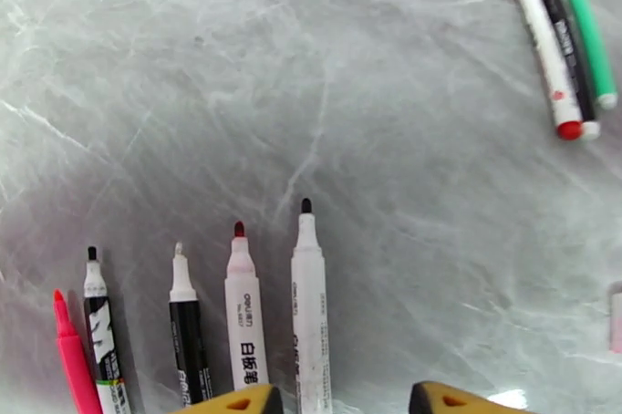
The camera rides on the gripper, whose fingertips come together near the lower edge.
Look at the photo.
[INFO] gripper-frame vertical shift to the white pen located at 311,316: 28 mm down
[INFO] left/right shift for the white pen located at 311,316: 18 mm left
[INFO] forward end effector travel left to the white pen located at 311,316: 63 mm
